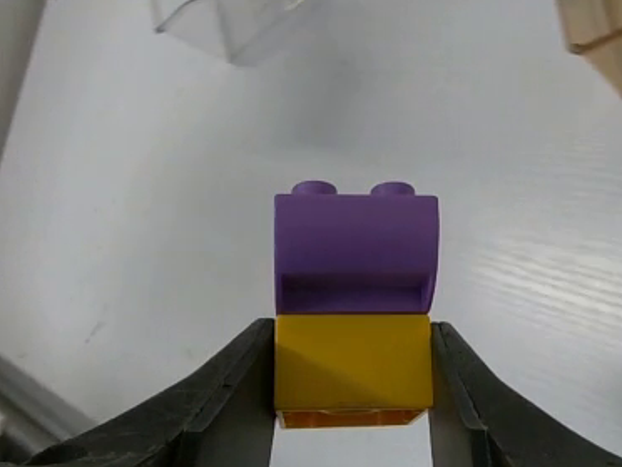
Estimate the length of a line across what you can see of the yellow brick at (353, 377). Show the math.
Real size: about 2.3 cm
Endpoints: (353, 315), (353, 424)
Size in the image = 424 - 315 = 109 px
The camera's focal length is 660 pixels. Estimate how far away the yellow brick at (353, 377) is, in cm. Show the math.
Distance from the camera = focal length * real size / size in the image = 660 * 2.3 / 109 = 13.9 cm
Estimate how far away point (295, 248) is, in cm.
12.4
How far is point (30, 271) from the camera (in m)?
0.62
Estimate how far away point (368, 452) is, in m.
0.36
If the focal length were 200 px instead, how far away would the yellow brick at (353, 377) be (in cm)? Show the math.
Distance from the camera = focal length * real size / size in the image = 200 * 2.3 / 109 = 4.2 cm
